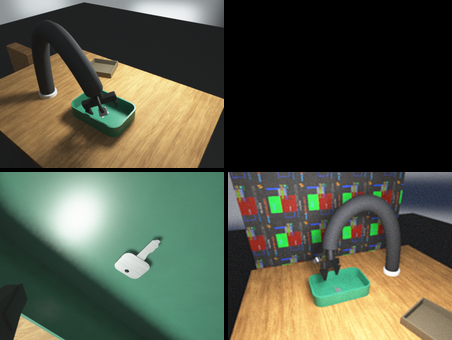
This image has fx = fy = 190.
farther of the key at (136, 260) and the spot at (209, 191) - the key at (136, 260)
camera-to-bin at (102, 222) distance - 14 cm
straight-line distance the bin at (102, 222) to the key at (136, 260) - 4 cm
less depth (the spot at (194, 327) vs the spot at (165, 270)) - the spot at (165, 270)
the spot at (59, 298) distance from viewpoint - 19 cm
